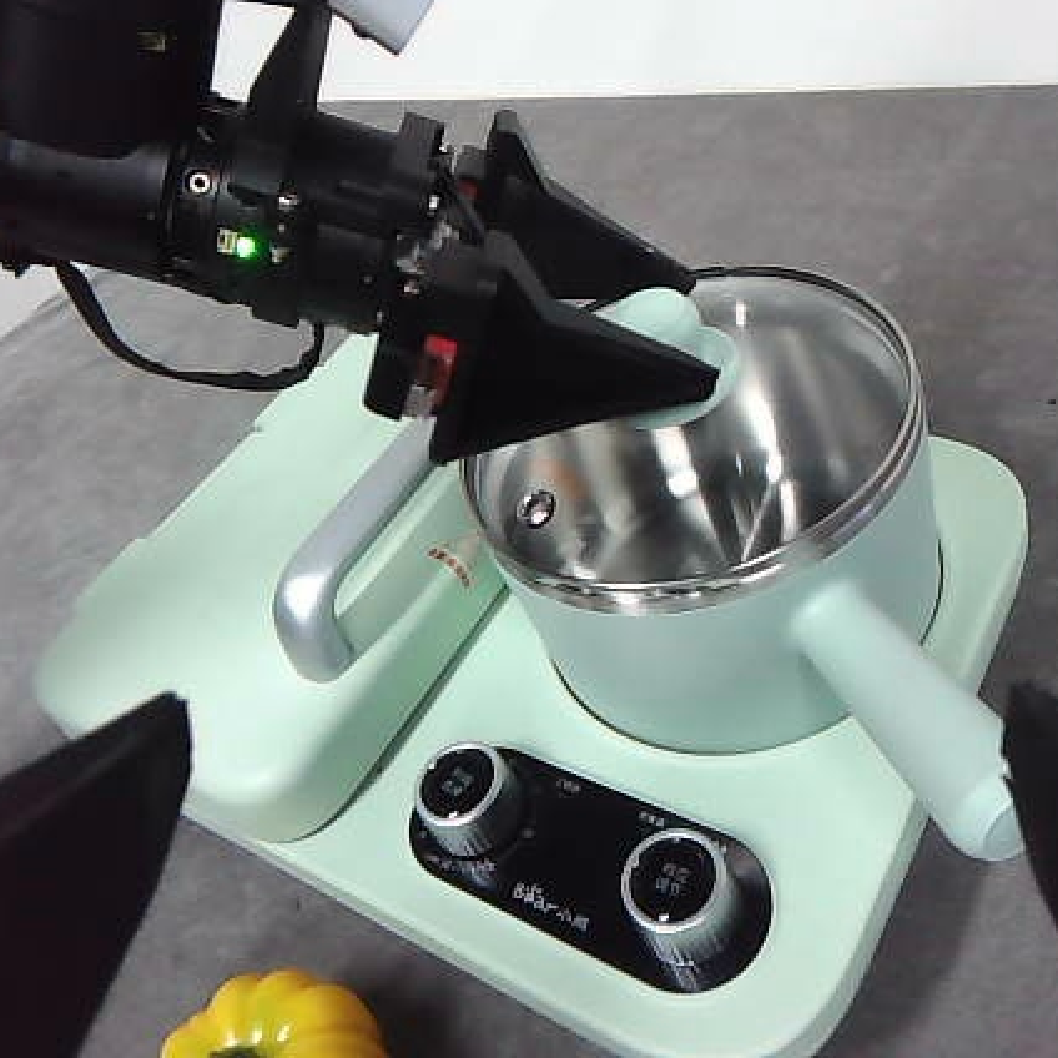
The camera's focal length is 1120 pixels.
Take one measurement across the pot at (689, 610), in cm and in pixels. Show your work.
Physical size ≈ 13.4 cm
Edge pixels: (543, 637), (936, 546)
Size in pixels = √((936 − 543)² + (637 − 546)²) = 403 px
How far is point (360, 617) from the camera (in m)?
0.418
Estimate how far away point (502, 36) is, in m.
0.926
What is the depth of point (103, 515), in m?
0.688
